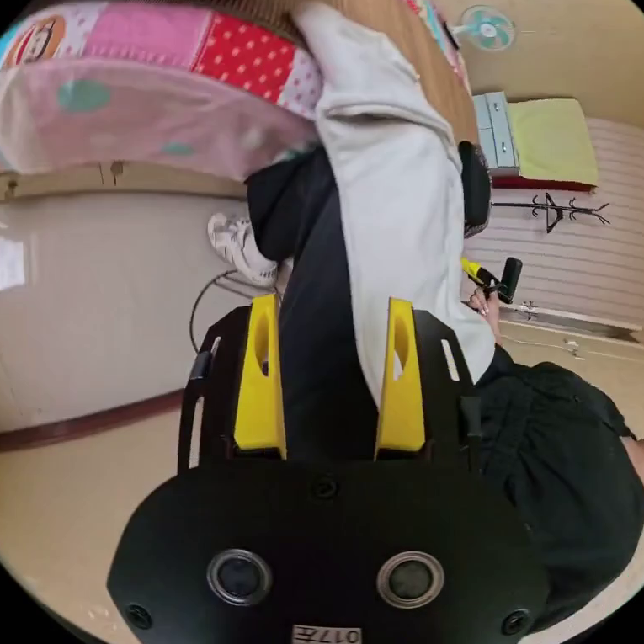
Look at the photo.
| distance from camera to the spot at pixel (216, 103) | 0.23 m |
| distance from camera to the spot at pixel (194, 187) | 0.69 m |
| distance from camera to the spot at pixel (529, 210) | 2.04 m |
| distance from camera to the spot at pixel (129, 344) | 0.78 m |
| distance from camera to the spot at pixel (492, 258) | 2.55 m |
| distance from camera to the spot at pixel (547, 254) | 2.05 m |
